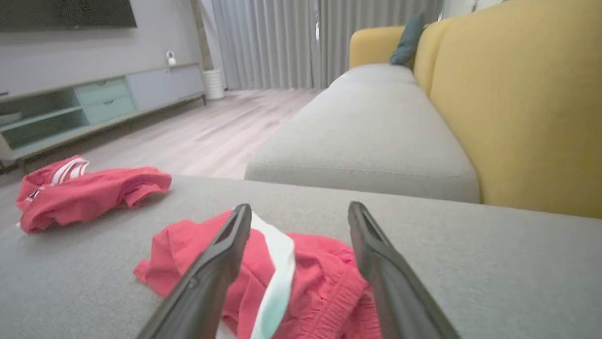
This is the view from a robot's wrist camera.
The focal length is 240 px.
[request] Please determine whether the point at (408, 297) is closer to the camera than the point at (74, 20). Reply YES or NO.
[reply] YES
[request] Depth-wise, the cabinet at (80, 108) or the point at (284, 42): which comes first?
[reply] The cabinet at (80, 108)
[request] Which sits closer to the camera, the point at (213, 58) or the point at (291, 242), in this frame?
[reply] The point at (291, 242)
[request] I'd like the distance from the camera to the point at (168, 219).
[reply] About 34 centimetres
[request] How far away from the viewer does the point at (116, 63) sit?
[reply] About 237 centimetres
